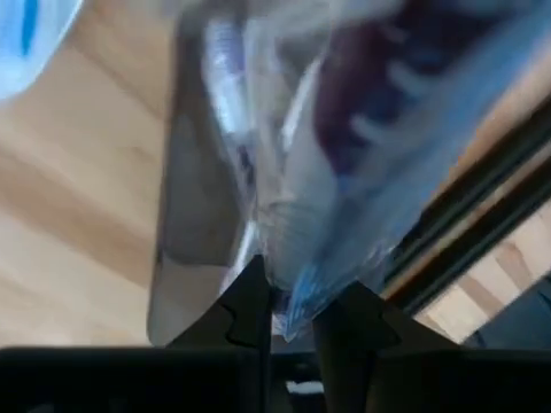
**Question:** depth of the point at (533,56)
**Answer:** 0.284 metres

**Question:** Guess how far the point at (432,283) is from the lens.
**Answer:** 0.352 metres

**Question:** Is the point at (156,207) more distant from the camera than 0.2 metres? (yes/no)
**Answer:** yes

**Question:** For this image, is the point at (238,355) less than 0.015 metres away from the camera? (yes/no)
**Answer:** no

